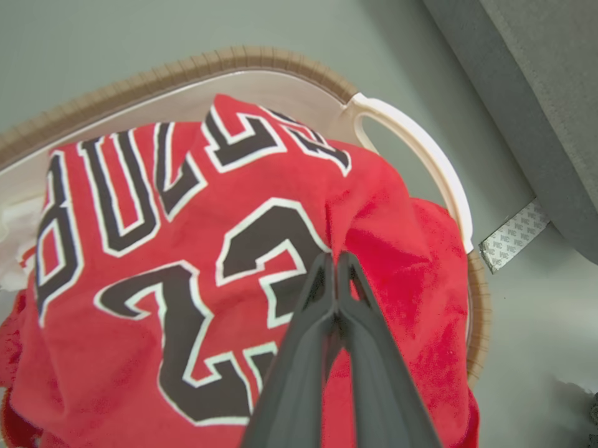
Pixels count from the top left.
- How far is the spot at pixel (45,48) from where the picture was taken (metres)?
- 0.297 metres
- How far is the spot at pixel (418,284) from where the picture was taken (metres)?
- 0.126 metres
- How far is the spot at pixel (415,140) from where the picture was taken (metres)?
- 0.150 metres
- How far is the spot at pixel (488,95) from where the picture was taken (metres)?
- 0.316 metres
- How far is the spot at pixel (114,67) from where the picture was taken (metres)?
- 0.308 metres
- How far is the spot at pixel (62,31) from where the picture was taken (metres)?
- 0.304 metres
